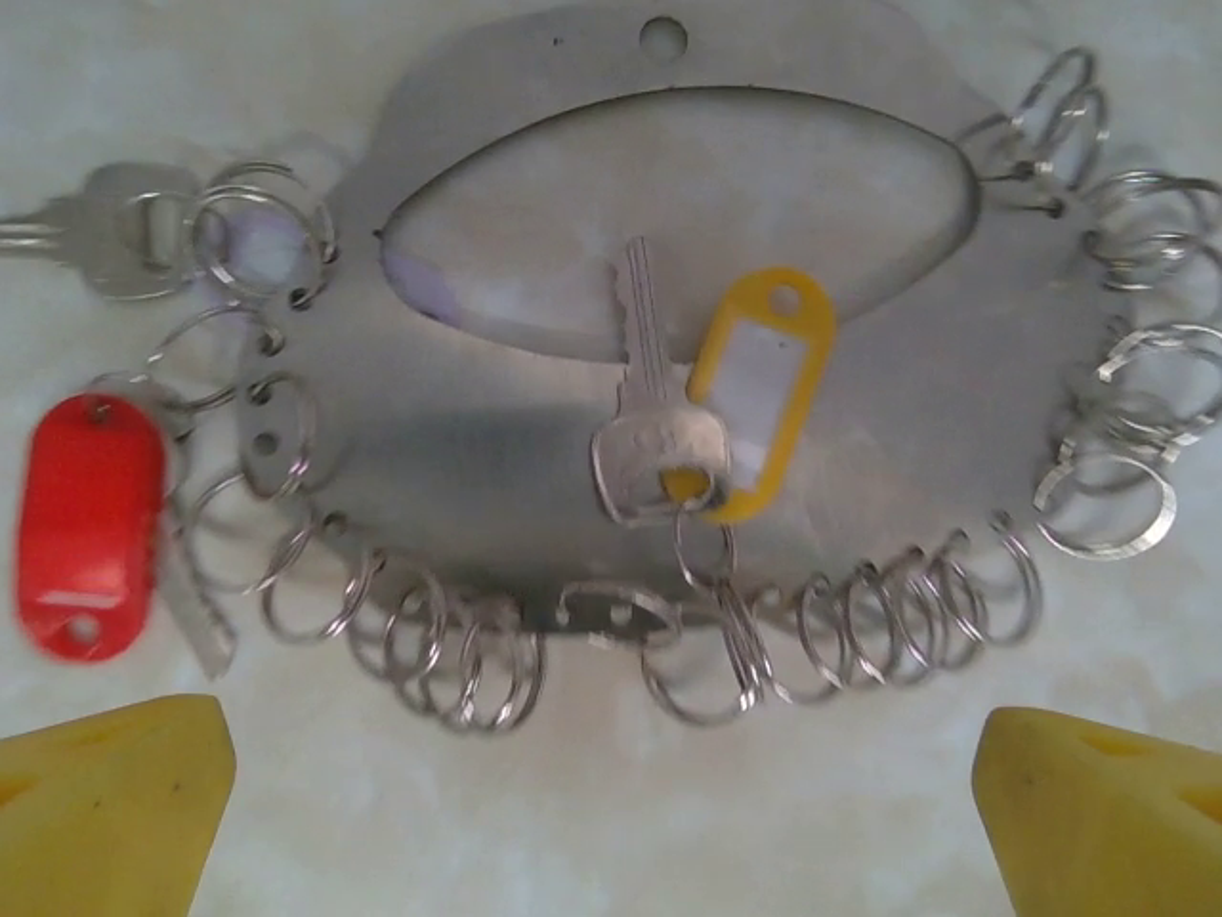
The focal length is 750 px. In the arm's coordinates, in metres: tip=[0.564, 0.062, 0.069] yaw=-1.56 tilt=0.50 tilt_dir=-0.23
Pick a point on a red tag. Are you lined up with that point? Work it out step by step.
Red tag: pixel (96, 472)
Where the gripper would land: (569, 652)
Offset right in the picture ≈ -0.084 m
Offset up in the picture ≈ 0.033 m
Picture right, in the arm's axes = (cos(yaw), sin(yaw)) = (cos(-1.56), sin(-1.56)) = (0.011, -1.000)
Picture up, in the arm's axes = (-sin(yaw), cos(yaw)) = (1.000, 0.011)
Move = offset right * picture right + offset up * picture up = -0.084 * (0.011, -1.000) + 0.033 * (1.000, 0.011) = (0.032, 0.084) m
New position = tip + move = (0.564, 0.062) + (0.032, 0.084) = (0.596, 0.146) m
Distance to move = sqrt(0.032^2 + 0.084^2) = 0.090 m
Lined up (within 0.02 m)? 0.090 >= 0.02, so no
